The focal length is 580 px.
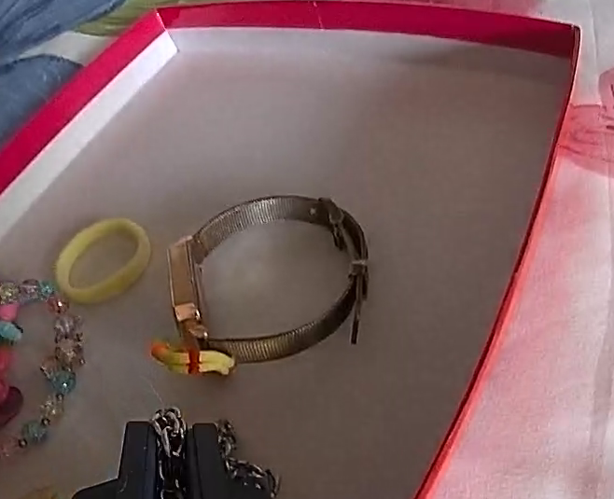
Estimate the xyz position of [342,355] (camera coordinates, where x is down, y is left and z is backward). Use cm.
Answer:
(2.9, -1.0, -15.6)

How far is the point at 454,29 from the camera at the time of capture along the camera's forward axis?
0.704ft

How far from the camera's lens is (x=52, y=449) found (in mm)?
154

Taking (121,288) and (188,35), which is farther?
(188,35)

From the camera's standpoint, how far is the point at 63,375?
0.169 metres

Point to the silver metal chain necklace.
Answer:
(250, 467)

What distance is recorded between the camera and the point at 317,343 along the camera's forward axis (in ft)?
0.527

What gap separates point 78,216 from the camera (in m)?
0.225

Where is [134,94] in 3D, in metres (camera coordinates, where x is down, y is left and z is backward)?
(-0.079, 0.084, -0.273)

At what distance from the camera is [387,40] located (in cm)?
23.3

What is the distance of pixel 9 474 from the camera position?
5.87 inches

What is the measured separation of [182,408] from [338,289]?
57mm

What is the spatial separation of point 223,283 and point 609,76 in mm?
174

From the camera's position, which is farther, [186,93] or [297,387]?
[186,93]

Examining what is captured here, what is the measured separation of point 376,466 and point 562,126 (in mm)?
107

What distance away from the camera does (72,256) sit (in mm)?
207

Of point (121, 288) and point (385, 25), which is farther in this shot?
point (385, 25)

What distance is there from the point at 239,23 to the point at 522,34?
0.136m
